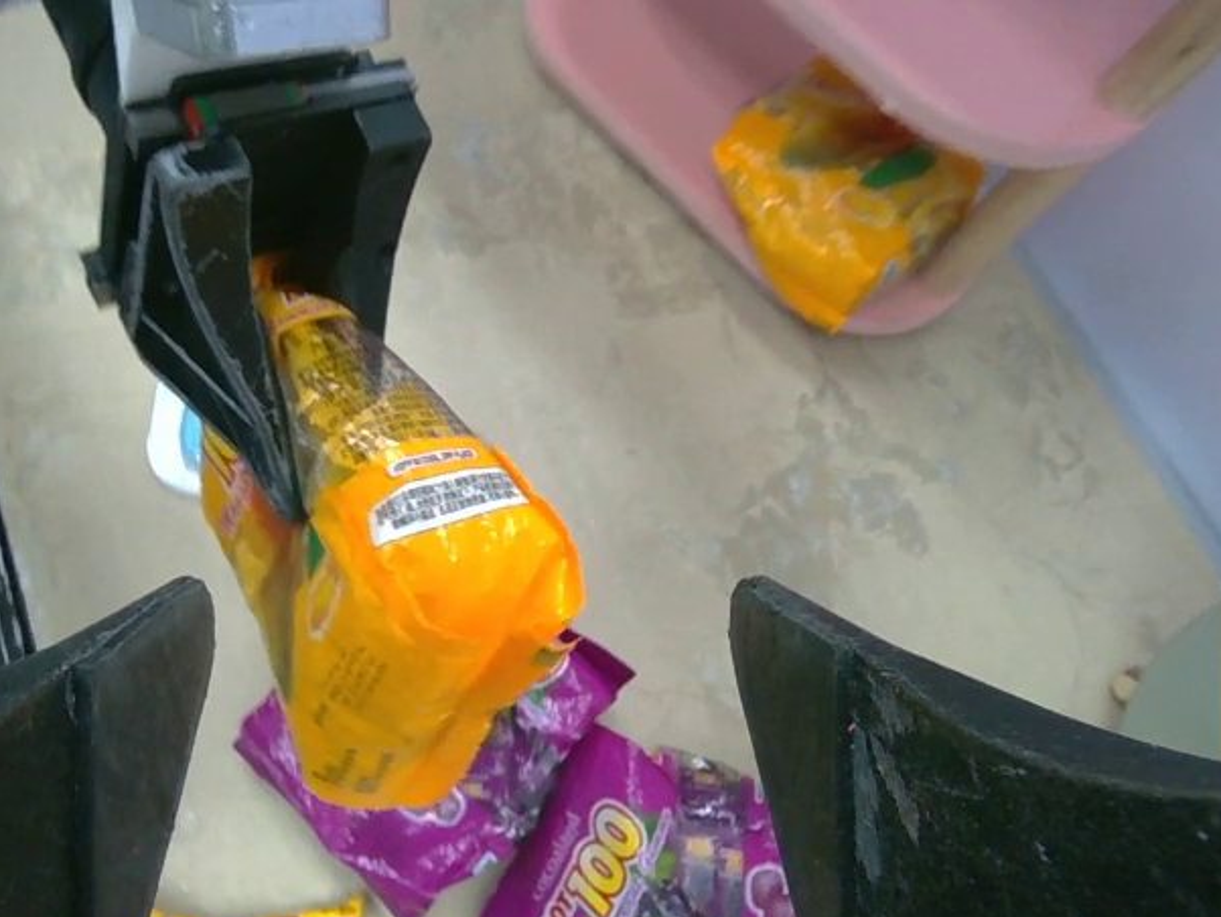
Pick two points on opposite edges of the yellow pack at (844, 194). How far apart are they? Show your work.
Real size ≈ 14.1 cm
Opposite edges: (753, 103), (915, 265)
Apparent size = √((915 - 753)² + (265 - 103)²) = 229 px
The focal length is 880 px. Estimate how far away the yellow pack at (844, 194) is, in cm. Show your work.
Distance = focal length × real size / apparent size = 880 × 14.1 / 229 = 54.2 cm
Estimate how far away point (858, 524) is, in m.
0.55
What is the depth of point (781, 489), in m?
0.56
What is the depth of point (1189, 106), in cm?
52.8
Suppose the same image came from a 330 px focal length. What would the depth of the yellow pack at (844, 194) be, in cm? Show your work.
Distance = focal length × real size / apparent size = 330 × 14.1 / 229 = 20.3 cm
